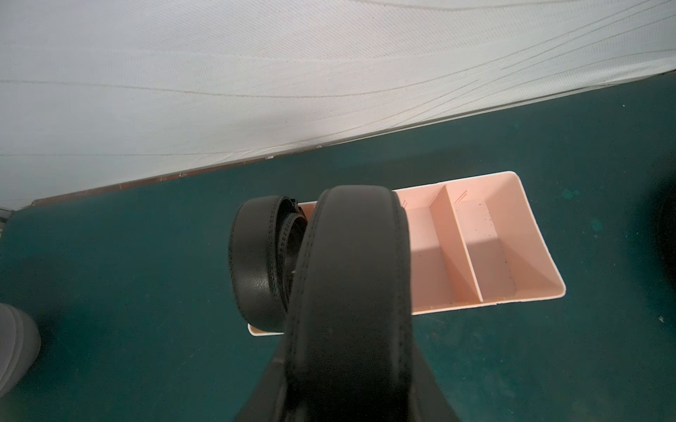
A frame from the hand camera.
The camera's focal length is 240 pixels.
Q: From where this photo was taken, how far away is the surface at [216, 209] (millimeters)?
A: I'd say 352 millimeters.
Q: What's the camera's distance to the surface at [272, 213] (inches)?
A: The camera is 8 inches from the surface at [272, 213].
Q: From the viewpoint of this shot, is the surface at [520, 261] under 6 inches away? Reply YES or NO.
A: NO
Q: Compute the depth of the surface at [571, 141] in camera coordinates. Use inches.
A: About 13 inches from the camera.
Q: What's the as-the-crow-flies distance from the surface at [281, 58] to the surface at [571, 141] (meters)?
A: It's about 0.39 meters.
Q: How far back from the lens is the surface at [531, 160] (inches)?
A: 13 inches from the camera.
